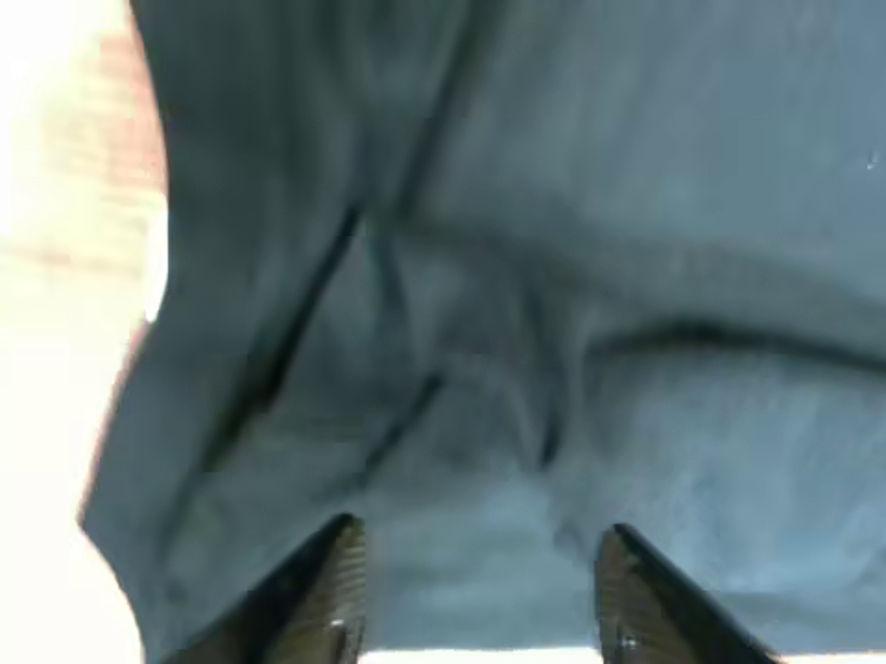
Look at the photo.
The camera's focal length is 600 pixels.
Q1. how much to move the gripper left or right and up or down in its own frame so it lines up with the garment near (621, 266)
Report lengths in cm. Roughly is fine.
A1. 3 right and 2 up

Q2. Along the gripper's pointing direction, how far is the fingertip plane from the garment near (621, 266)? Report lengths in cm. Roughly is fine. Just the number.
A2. 7

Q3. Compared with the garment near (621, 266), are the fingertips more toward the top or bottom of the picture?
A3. bottom

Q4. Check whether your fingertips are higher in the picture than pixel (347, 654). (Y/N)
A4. Y

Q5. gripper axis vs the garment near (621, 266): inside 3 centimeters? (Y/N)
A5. N

